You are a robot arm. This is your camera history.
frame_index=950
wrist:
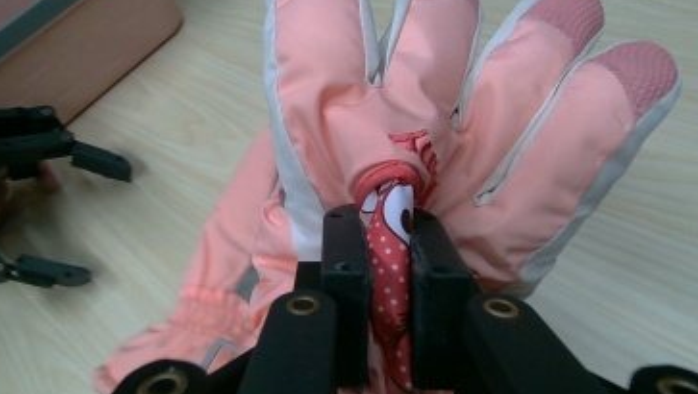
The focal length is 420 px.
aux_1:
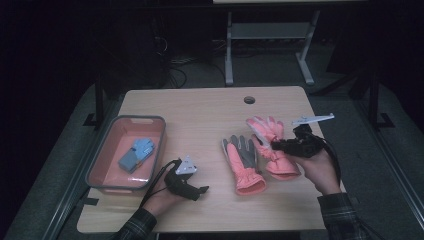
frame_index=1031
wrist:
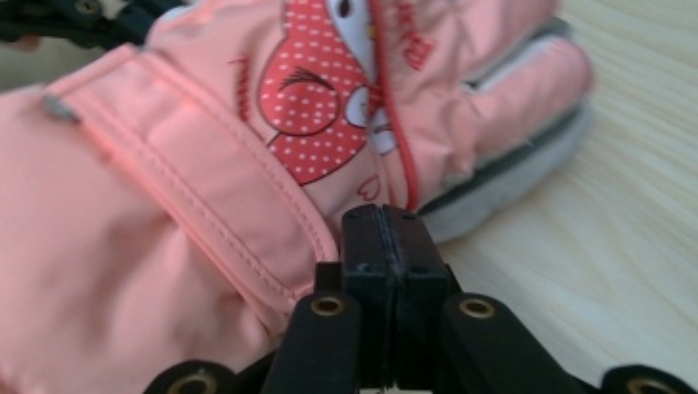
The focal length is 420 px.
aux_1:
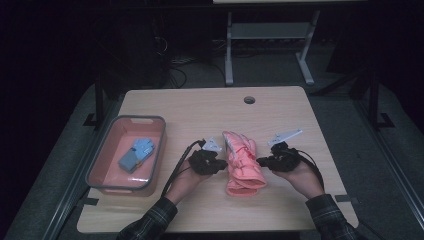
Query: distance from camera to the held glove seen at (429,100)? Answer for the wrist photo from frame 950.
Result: about 98 mm
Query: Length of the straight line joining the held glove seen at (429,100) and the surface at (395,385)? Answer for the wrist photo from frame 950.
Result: about 62 mm
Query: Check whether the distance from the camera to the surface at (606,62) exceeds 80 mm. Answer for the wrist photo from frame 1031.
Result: yes
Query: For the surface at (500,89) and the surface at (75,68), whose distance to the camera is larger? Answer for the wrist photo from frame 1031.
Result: the surface at (75,68)
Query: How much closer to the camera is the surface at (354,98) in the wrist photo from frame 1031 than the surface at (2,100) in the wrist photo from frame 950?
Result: 203 mm
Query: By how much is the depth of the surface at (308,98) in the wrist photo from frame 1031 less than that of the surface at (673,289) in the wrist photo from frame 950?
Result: 89 mm
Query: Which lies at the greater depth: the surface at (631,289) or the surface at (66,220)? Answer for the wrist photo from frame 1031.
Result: the surface at (631,289)
